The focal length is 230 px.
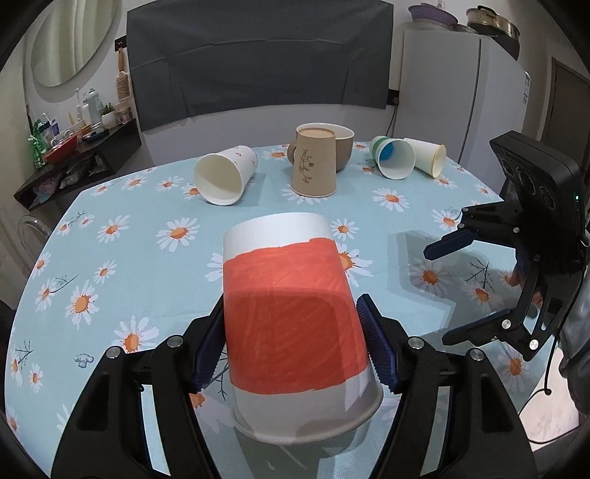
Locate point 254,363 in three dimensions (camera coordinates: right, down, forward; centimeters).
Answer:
(-1.4, 4.5, 7.3)

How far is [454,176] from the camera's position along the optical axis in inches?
16.31

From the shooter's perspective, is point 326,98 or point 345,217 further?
point 326,98

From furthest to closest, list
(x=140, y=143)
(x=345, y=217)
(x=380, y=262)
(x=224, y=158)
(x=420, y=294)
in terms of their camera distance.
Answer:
(x=140, y=143), (x=345, y=217), (x=224, y=158), (x=380, y=262), (x=420, y=294)

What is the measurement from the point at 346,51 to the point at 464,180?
30.56 inches

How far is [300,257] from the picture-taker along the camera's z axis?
83 millimetres

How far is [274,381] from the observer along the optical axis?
0.222 feet

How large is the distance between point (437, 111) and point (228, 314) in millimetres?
1062

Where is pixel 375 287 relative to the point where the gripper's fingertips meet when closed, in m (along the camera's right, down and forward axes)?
(0.078, 0.011, 0.074)

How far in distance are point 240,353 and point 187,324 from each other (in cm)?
12.2

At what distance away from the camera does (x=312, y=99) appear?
0.862 metres

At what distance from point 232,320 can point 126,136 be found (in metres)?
0.966

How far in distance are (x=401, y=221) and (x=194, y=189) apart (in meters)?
0.312

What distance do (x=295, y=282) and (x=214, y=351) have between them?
0.151 feet

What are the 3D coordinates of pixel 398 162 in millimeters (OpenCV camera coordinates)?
(205, -151, 394)

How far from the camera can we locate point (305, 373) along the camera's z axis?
2.67 inches

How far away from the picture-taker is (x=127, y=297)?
0.183 meters

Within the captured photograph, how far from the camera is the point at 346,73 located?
801mm

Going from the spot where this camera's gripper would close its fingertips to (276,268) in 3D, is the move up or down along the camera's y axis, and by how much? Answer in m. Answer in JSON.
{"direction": "up", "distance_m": 0.025}

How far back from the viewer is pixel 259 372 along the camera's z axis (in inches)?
2.78

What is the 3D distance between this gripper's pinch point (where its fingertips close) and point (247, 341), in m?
0.057

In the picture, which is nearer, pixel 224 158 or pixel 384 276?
pixel 384 276

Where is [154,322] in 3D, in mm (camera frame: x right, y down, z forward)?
(-127, 76, 168)

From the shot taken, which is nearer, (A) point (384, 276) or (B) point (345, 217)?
(A) point (384, 276)

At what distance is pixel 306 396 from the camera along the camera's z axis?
6.5 centimetres

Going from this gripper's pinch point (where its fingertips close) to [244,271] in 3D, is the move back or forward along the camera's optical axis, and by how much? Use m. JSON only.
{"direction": "back", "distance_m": 0.047}

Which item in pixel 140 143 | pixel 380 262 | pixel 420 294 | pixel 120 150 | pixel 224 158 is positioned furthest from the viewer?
pixel 140 143
